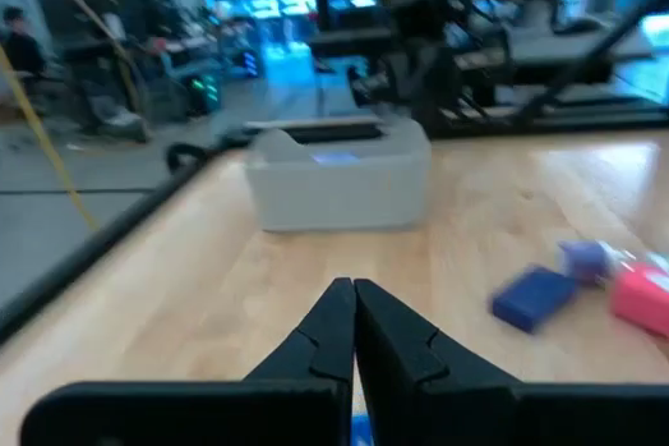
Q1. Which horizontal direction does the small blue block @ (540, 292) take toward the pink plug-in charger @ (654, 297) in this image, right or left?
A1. right

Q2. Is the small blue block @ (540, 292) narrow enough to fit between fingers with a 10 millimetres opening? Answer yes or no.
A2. no

